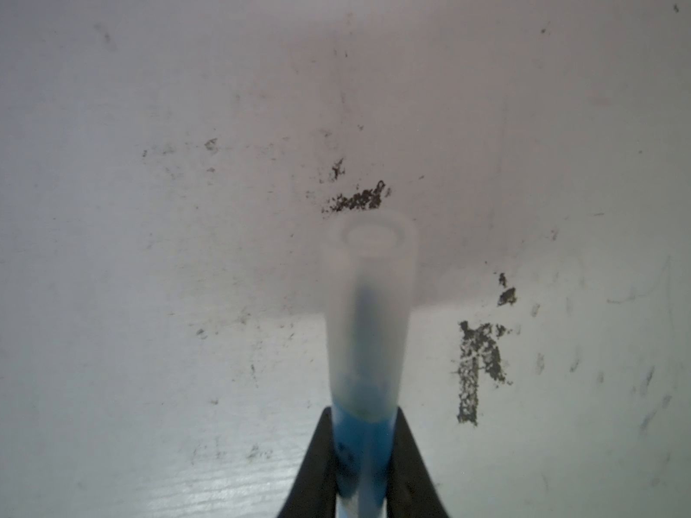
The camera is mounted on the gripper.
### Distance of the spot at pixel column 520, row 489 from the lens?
Roughly 14.0 cm.

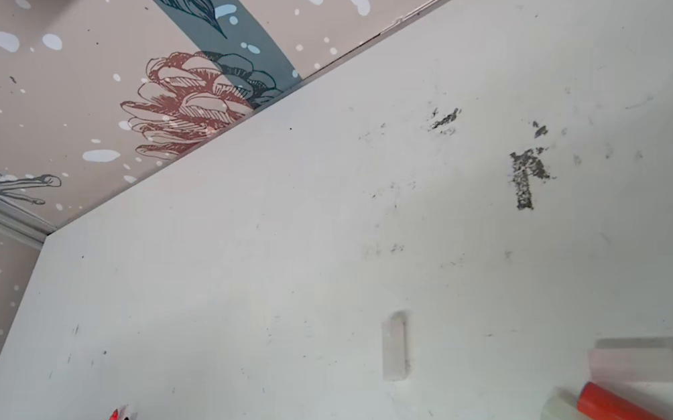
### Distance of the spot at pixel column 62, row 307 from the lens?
Roughly 64.9 cm.

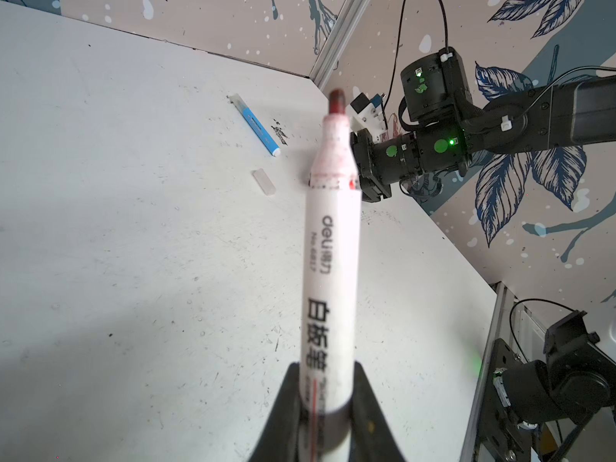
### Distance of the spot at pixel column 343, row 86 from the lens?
Roughly 74.6 cm.

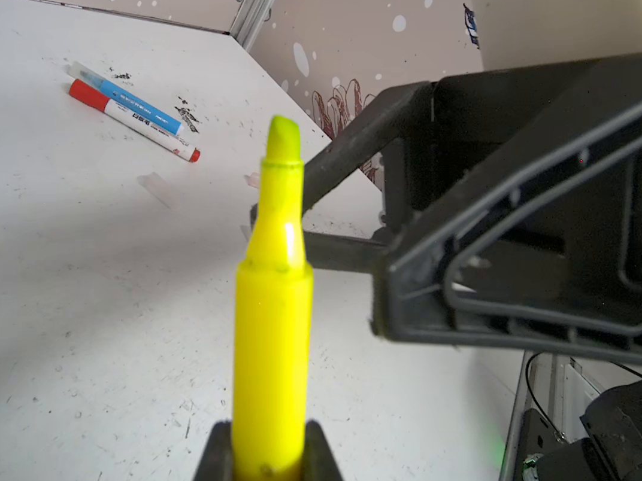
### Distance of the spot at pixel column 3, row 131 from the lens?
Roughly 30.1 cm.

